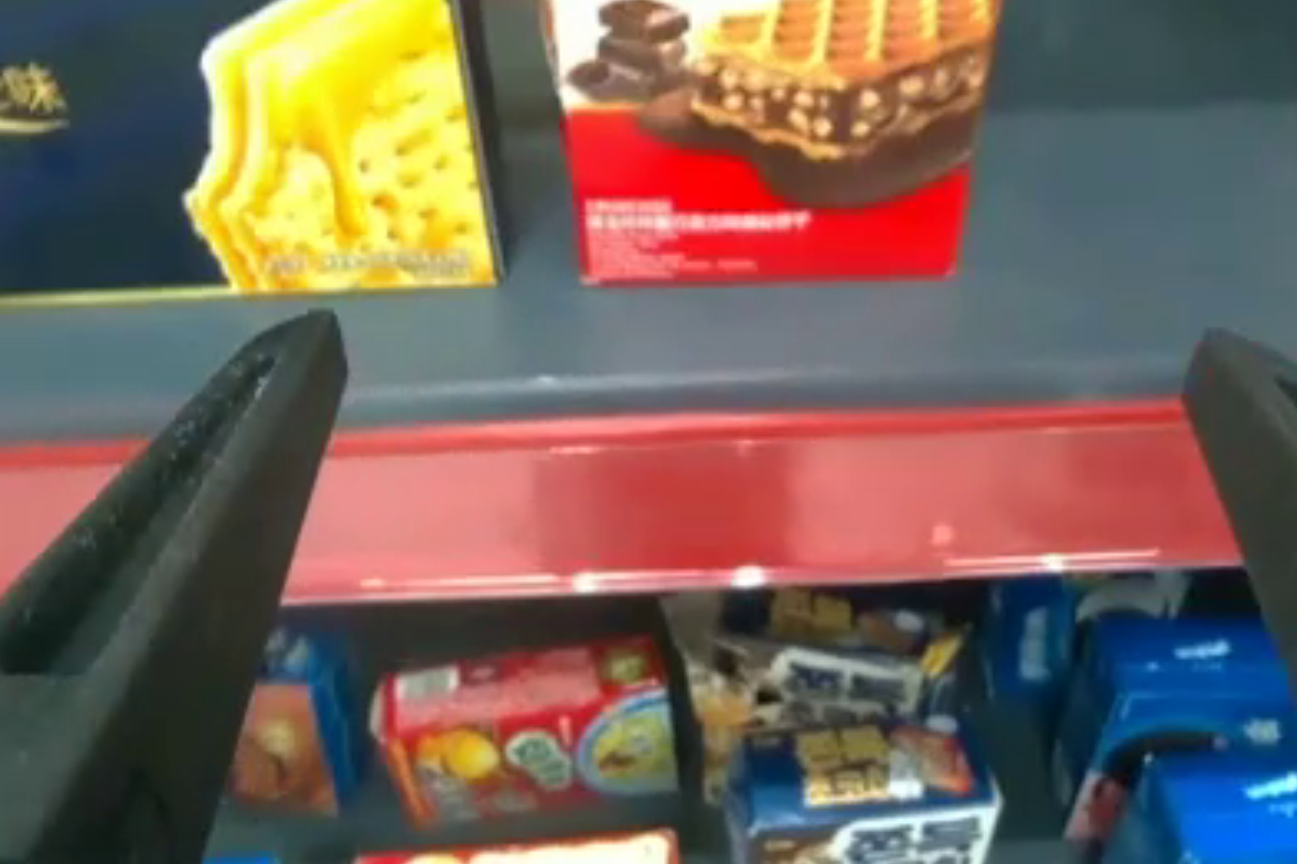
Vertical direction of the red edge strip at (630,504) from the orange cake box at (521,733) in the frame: up
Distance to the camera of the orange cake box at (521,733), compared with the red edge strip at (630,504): farther.
